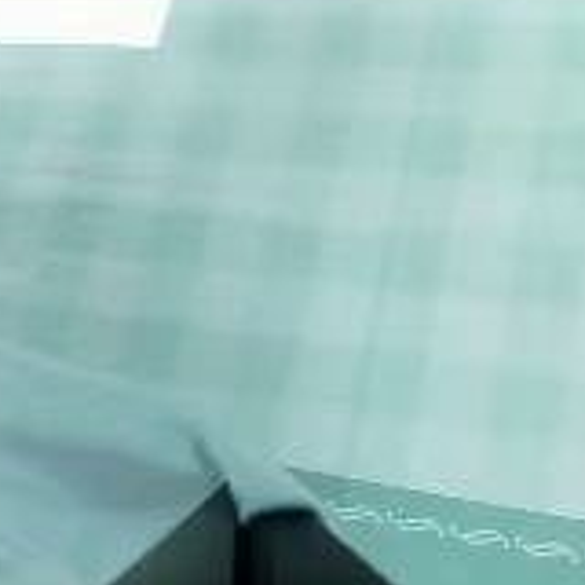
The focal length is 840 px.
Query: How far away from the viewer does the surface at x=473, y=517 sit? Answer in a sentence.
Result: From the lens, the surface at x=473, y=517 is about 46.7 centimeters away.
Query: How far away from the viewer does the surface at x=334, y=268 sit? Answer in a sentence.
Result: From the lens, the surface at x=334, y=268 is about 53.0 centimeters away.
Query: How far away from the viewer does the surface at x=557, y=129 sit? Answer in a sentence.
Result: From the lens, the surface at x=557, y=129 is about 52.9 centimeters away.
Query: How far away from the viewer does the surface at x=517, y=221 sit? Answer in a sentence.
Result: From the lens, the surface at x=517, y=221 is about 51.6 centimeters away.
